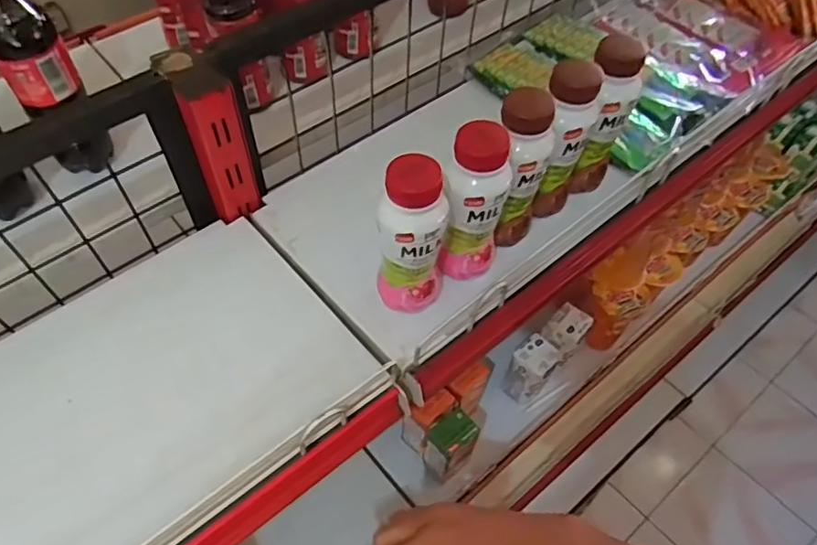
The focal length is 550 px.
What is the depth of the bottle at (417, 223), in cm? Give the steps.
Endpoints: (412, 152), (412, 312)
Physical size ~ 12.4 cm
Size in the image = 312 - 152 = 160 px
Distance = focal length * physical size / size in the image = 550 * 12.4 / 160 = 42.6 cm
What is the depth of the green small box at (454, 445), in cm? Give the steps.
Endpoints: (476, 422), (427, 473)
Physical size ~ 8.3 cm
Size in the image = sqrt((476 - 427)**2 + (473 - 422)**2) = 71 px
Distance = focal length * physical size / size in the image = 550 * 8.3 / 71 = 64.3 cm
